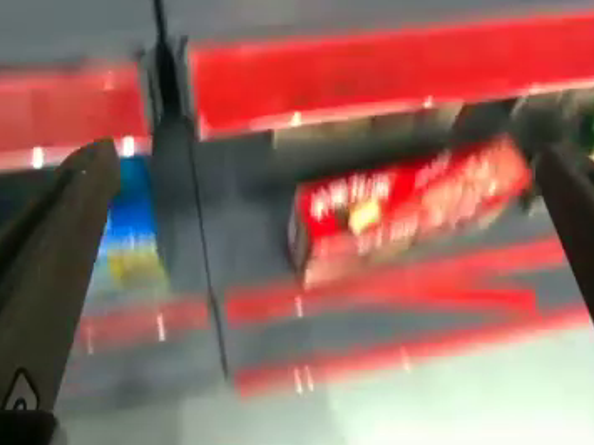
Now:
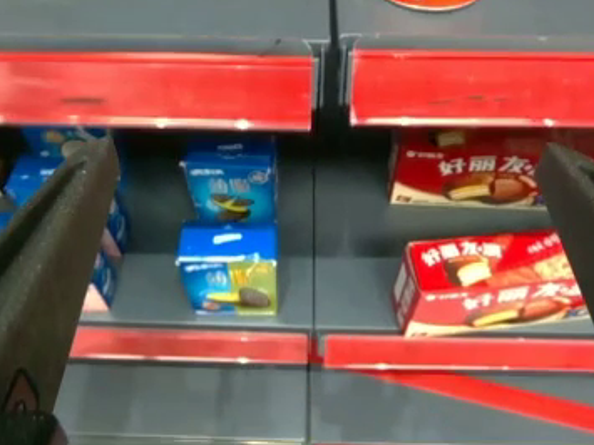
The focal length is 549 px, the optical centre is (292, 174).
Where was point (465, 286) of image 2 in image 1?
[358, 234]
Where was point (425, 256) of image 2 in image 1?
[315, 208]
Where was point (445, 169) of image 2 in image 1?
hidden
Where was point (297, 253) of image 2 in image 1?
[180, 214]
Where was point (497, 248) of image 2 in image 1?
[385, 186]
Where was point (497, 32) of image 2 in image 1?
[361, 6]
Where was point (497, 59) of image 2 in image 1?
[363, 41]
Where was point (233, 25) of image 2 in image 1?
[25, 29]
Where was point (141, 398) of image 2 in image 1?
hidden
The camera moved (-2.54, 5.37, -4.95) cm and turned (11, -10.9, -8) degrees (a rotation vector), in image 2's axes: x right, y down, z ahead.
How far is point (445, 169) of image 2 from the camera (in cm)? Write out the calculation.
Same point in image 1: hidden, so can't triangulate
Depth by eye ~ 62.9 cm
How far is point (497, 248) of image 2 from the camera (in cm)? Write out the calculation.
Same point in image 1: (385, 186)
Lens distortion: small
Without the rotation = (385, 186) rotated by (-11, 10.9, 8) degrees = (491, 318)
Parallax in y = 318 - 248 = 70 px
Pixels from centre = 318 - 174 = 144 px
Depth = (focal length * move down - pixels from centre * move ahead) / parallax = (549 * 5.37 - 144 * (-4.95)) / 70 = (2948.13 - (-712.8)) / 70 = 3660.93 / 70 = 52.3 cm
